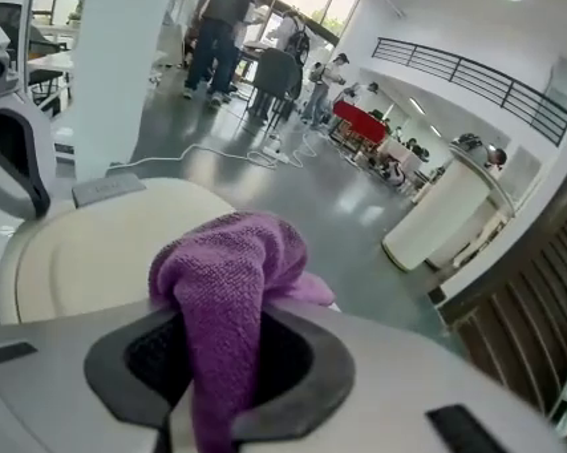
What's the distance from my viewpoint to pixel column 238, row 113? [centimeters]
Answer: I'd estimate 213.3 centimeters.
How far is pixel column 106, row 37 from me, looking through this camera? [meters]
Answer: That's 0.291 meters.
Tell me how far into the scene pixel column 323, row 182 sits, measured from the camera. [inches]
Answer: Roughly 67.4 inches from the viewpoint.
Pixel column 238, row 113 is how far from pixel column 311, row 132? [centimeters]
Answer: About 160.6 centimeters, straight-line.
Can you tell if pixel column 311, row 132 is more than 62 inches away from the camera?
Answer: yes
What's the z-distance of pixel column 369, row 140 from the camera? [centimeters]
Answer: Depth: 342.1 centimeters.
